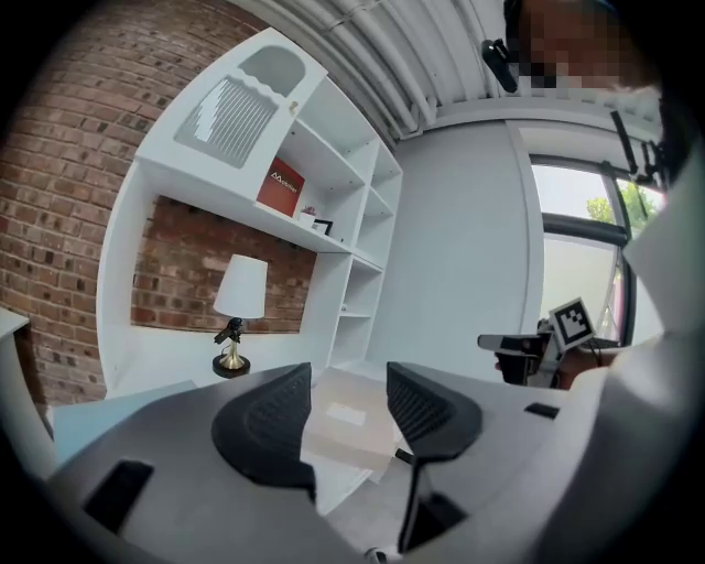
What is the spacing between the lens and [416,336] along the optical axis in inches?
40.76

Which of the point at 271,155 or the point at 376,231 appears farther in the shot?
the point at 376,231

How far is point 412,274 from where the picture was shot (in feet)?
3.72

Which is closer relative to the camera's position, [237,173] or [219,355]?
[237,173]

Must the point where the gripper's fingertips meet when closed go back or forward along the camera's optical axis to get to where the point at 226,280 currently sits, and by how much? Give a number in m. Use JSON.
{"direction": "forward", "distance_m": 0.301}

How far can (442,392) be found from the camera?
0.212 ft

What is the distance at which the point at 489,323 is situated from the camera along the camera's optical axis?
793 mm

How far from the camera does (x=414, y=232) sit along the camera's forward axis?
1.18m

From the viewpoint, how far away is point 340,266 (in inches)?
27.38

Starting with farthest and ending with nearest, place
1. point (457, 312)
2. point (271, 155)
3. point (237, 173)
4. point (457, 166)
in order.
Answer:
point (457, 166), point (457, 312), point (271, 155), point (237, 173)

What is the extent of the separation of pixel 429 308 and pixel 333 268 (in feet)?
2.30

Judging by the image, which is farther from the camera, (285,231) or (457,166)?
(457,166)

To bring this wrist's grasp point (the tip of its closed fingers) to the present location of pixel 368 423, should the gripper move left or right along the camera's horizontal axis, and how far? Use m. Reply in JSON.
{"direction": "right", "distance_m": 0.035}

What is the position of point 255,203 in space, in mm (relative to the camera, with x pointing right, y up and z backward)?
(-243, 196, -360)

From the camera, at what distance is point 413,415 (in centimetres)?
7.8

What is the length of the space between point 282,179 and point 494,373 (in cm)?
143.1

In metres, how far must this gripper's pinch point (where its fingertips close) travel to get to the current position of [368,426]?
0.40

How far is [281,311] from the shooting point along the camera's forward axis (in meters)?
0.79

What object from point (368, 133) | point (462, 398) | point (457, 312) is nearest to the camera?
point (462, 398)

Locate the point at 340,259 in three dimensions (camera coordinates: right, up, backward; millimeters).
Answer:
(-48, 94, -703)

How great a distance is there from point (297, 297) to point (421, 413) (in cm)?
84.9

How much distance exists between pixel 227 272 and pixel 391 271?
105.4 centimetres

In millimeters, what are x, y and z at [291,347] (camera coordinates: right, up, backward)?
(-299, -327, -764)

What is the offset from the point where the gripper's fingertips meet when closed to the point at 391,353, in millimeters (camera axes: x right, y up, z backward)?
(273, -457, -1003)

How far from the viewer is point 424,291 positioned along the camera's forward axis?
41.87 inches

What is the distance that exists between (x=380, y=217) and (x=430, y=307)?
654mm

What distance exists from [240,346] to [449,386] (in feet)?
2.43
